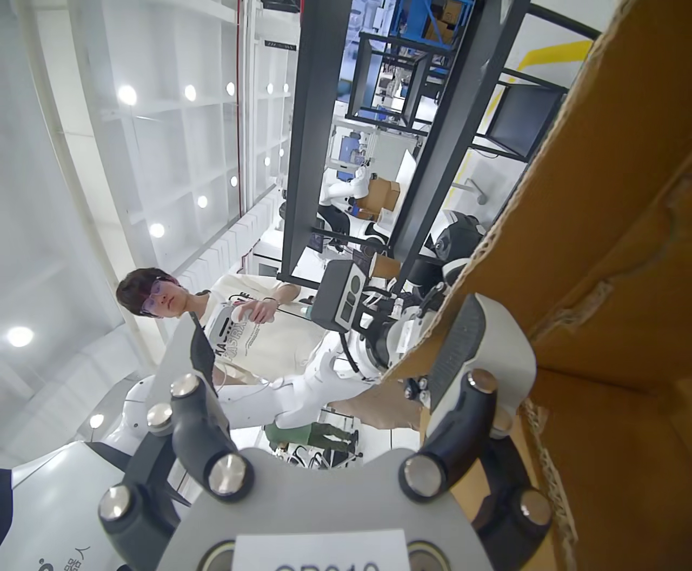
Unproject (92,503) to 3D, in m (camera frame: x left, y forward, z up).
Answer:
(0.301, 0.290, -0.270)

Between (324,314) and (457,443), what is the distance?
19.1cm

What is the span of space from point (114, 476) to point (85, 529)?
6.8 centimetres

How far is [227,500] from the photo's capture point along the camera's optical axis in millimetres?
52

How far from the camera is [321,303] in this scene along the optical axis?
0.835 feet

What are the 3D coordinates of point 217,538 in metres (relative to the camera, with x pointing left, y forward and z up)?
(0.023, 0.047, -0.049)

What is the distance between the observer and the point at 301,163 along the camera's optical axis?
1.815 feet

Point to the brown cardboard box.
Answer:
(611, 216)

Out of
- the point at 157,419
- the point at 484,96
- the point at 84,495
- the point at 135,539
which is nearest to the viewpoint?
the point at 135,539

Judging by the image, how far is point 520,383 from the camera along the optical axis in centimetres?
7.4

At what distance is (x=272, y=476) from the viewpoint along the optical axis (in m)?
0.06

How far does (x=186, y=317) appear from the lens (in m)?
0.11

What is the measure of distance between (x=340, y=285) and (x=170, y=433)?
189mm

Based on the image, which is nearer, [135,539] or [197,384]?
[135,539]

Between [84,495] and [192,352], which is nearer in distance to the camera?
[192,352]

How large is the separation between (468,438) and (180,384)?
0.266ft

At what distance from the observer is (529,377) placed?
2.92 inches

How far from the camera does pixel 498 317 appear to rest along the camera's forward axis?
0.273ft
